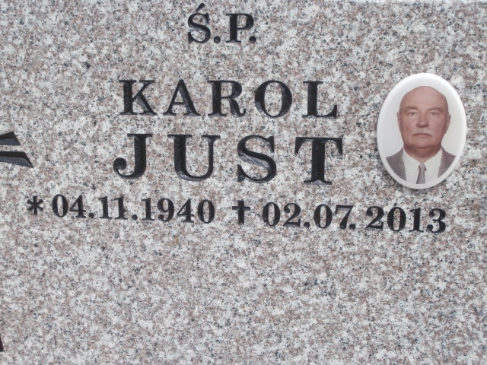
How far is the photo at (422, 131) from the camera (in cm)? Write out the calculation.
Opposite edges: (421, 72), (421, 189)
Physical size ≈ 12.0 cm
Apparent size = 189 - 72 = 117 px
Focal length ≈ 660 px
Depth = focal length · physical size / apparent size = 660 · 12.0 / 117 = 67.7 cm
